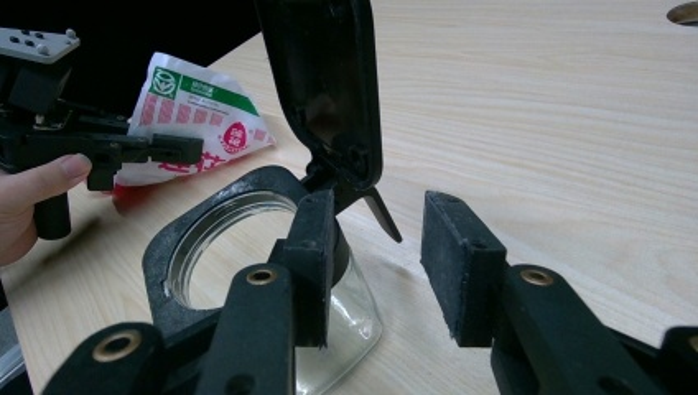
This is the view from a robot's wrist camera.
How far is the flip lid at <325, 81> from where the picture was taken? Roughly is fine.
I'd say 0.12 metres.
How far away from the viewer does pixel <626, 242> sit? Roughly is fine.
0.18 metres.
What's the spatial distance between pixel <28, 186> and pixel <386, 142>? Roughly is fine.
0.25 metres
